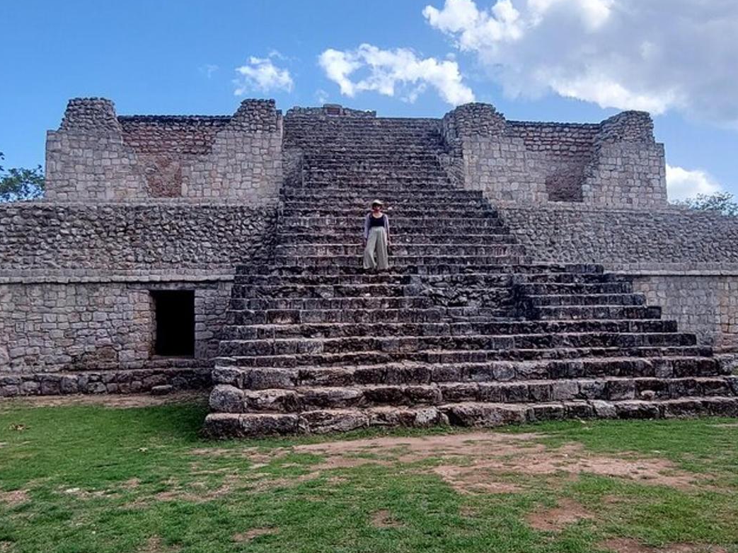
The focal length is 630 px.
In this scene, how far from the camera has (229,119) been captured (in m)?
13.6

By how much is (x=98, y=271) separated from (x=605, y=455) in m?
8.78

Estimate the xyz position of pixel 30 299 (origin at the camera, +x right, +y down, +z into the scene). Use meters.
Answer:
(-5.64, 0.38, 10.64)

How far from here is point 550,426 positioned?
6.27 m

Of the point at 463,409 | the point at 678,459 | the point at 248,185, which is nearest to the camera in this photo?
the point at 678,459

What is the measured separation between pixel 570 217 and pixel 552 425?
6637mm

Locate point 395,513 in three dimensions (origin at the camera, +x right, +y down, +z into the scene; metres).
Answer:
(0.16, 1.41, 3.73)

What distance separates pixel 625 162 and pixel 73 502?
1298cm

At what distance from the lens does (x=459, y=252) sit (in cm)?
960

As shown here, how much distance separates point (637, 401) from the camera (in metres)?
6.74

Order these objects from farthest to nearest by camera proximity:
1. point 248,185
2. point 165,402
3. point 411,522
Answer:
point 248,185 > point 165,402 > point 411,522

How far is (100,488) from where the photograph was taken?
457cm

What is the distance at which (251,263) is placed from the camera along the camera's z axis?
10052 millimetres

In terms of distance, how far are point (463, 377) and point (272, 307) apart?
259cm

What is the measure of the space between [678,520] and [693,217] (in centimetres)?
1058

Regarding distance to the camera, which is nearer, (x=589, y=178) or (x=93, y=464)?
(x=93, y=464)

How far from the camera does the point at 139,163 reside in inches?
517

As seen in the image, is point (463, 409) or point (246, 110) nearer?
point (463, 409)

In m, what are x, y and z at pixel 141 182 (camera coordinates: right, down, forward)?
(-4.58, -1.89, 12.81)

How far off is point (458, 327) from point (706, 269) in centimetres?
702

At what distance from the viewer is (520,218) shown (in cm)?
1193

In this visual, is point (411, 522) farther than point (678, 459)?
No

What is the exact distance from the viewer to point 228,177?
12.9 metres
